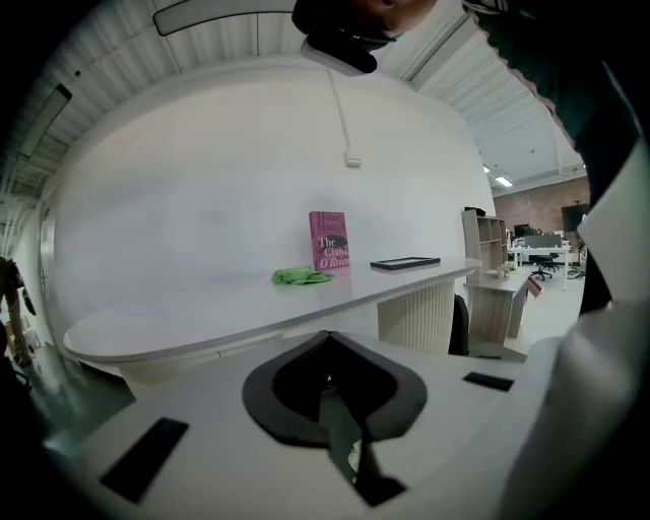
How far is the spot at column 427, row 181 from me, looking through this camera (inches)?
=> Around 35.1 in
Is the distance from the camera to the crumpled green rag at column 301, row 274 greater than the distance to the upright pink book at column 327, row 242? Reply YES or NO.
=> NO
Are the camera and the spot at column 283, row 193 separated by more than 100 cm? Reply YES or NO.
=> NO
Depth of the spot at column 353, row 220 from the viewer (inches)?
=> Around 29.5 in
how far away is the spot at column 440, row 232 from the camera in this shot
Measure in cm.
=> Around 90.3 cm
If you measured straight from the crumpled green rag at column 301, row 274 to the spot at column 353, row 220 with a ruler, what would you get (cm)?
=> Around 45.9 cm
